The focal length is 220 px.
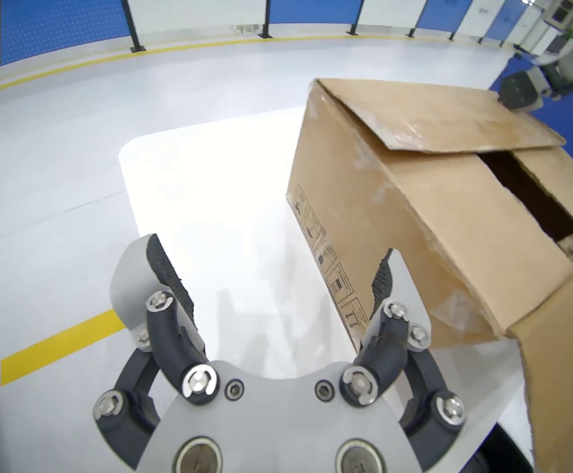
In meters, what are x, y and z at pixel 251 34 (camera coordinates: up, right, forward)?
(2.376, -0.308, 2.338)

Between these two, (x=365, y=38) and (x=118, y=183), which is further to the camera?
(x=365, y=38)

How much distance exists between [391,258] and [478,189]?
0.362 feet

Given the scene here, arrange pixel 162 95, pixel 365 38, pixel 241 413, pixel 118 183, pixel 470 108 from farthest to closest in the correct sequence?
pixel 365 38, pixel 162 95, pixel 118 183, pixel 470 108, pixel 241 413

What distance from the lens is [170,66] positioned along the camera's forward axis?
69.98 inches

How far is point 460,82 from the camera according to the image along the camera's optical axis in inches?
99.72

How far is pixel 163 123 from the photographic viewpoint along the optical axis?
1.386 metres

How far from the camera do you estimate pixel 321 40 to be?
8.426 ft

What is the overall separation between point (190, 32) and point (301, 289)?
2976 millimetres

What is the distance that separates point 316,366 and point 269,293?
89mm

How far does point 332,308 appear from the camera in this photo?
0.248m

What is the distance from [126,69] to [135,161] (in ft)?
7.190

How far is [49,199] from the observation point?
101.3 cm

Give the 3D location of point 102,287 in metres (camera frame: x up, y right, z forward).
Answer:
(-0.190, -0.719, 0.845)

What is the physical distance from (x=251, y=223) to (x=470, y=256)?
232 millimetres

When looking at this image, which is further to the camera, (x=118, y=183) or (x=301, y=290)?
(x=118, y=183)

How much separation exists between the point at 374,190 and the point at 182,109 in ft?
5.822

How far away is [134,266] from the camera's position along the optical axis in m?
0.085

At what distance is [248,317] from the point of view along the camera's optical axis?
9.11 inches

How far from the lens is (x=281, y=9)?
7.359 feet

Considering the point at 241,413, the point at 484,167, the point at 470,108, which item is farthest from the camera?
the point at 470,108

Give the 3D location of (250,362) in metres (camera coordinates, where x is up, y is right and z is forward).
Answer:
(-0.120, -0.027, 0.210)
